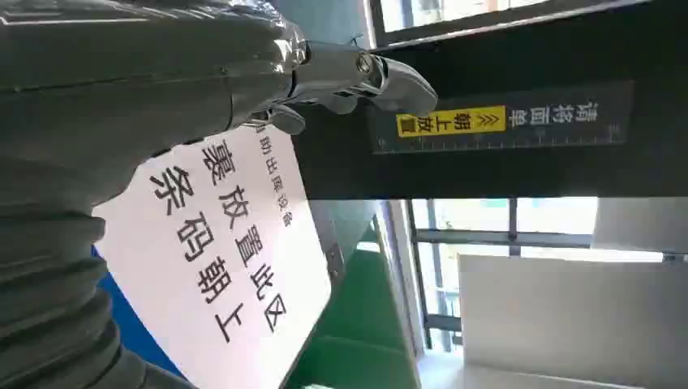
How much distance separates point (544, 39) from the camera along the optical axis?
10.02 inches

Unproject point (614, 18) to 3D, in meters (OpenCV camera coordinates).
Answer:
(0.181, -0.122, 0.235)

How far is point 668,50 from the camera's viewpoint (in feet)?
0.759

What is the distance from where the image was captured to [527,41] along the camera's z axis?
25.9 centimetres

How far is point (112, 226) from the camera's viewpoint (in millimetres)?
197

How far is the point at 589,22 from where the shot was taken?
24.1 centimetres

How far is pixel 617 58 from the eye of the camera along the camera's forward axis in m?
0.243

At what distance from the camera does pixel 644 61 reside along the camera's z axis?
238 millimetres

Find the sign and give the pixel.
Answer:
(235, 243)

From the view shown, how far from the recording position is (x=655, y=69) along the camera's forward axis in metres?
0.238
